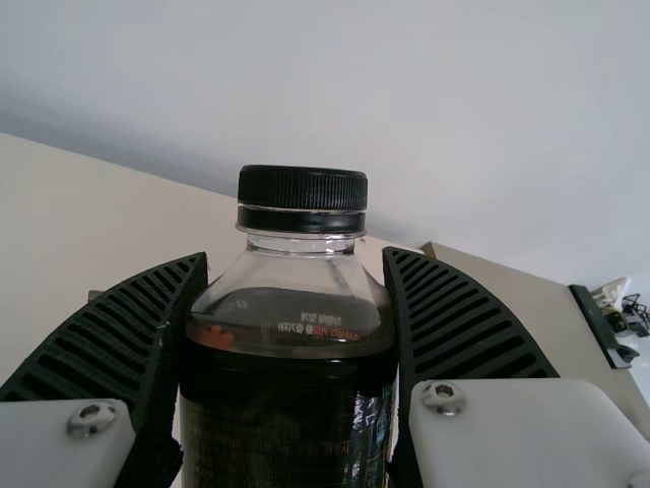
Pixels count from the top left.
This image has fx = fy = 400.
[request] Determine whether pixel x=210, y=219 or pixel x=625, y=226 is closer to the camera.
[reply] Pixel x=210, y=219
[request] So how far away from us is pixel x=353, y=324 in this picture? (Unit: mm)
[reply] Approx. 91 millimeters
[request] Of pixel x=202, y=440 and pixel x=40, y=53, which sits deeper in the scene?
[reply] Pixel x=40, y=53
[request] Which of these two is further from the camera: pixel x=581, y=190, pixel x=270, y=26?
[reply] Pixel x=581, y=190
